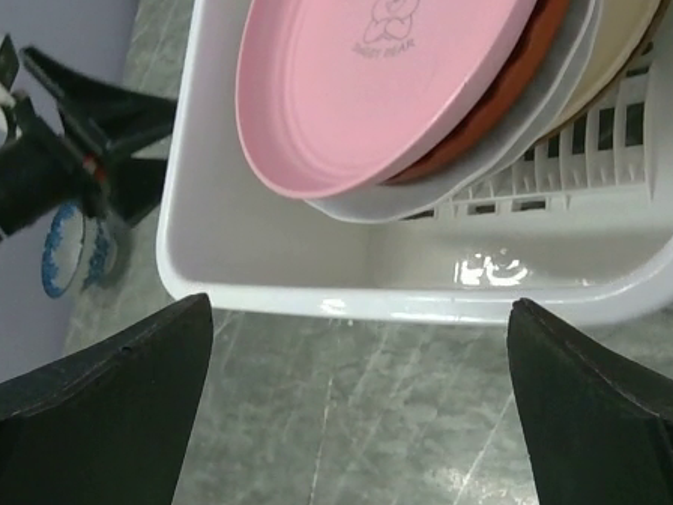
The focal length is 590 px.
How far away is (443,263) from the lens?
14.71 inches

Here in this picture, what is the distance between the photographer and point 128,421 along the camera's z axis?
104 millimetres

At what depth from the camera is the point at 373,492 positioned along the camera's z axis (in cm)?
40.6

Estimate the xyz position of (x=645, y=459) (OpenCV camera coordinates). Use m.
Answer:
(0.037, 0.025, 0.068)

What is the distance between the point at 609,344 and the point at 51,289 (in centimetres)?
64.8

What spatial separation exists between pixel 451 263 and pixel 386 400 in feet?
0.364

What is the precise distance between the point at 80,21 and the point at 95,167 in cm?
51.7

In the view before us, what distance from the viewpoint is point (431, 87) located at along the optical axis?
0.786ft

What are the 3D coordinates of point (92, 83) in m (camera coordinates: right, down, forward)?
(-0.174, -0.121, 0.429)

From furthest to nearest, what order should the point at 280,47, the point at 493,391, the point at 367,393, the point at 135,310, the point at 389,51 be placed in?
the point at 135,310 → the point at 367,393 → the point at 493,391 → the point at 280,47 → the point at 389,51

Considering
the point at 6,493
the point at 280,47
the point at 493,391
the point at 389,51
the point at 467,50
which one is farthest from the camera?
the point at 493,391

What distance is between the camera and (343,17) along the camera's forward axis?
0.297 metres

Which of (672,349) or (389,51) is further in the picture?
(672,349)

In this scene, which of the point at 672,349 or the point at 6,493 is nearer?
the point at 6,493

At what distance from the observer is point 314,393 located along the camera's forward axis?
18.19 inches

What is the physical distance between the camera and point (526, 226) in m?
0.334

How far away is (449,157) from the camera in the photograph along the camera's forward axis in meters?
0.231

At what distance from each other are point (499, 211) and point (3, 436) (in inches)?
12.21

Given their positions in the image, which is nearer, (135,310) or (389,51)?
(389,51)

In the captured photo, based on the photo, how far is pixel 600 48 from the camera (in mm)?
273

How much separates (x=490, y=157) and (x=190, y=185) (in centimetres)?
17.5

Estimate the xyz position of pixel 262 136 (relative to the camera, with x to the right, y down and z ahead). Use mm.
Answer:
(-38, -61, 309)

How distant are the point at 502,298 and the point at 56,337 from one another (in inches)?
31.01
